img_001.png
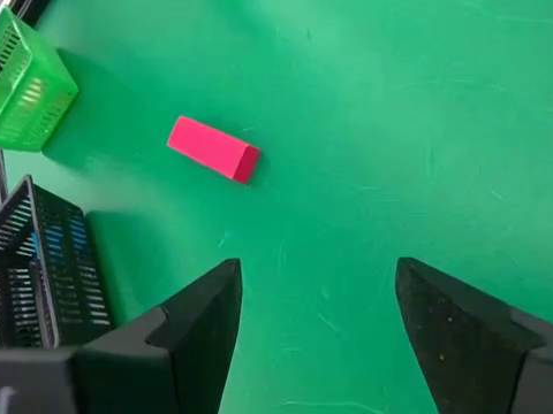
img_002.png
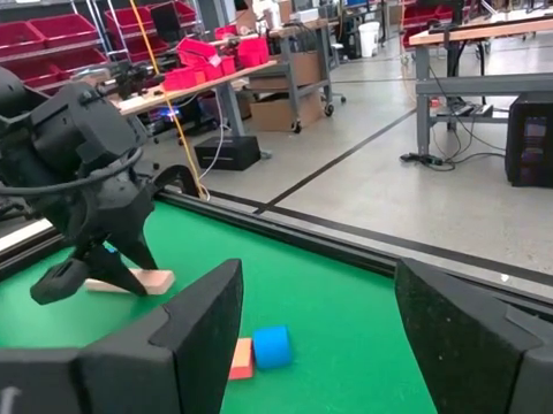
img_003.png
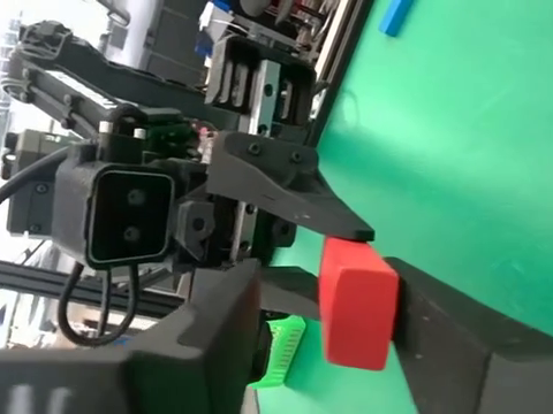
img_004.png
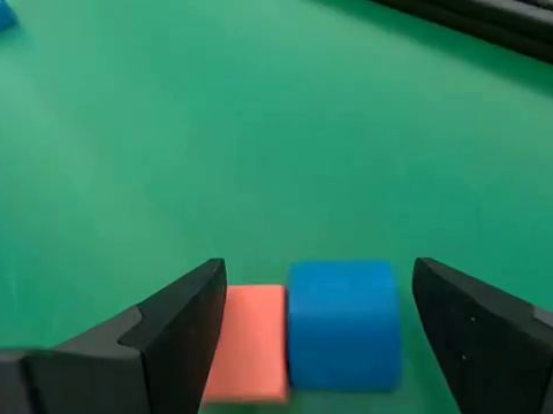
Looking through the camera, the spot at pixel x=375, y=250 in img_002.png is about 406 mm away.
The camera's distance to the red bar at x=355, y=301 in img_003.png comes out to 89 mm.
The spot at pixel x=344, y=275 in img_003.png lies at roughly 90 mm from the camera.
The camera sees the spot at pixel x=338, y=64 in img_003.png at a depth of 566 mm.
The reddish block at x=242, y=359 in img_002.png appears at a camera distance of 313 mm.
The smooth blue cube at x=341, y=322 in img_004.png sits 95 mm from the camera.
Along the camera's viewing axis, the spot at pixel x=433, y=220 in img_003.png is 297 mm out.
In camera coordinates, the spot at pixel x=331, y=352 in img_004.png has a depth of 95 mm.
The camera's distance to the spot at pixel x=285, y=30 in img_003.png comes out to 3932 mm.
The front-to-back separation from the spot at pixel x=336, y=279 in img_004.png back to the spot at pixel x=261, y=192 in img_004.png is 46 mm.
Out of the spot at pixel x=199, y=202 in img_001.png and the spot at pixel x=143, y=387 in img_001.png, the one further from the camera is the spot at pixel x=199, y=202 in img_001.png.
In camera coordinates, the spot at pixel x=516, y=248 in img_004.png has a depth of 121 mm.
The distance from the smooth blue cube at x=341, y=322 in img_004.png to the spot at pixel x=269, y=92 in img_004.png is 123 mm.
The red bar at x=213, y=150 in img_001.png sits 240 mm from the camera.
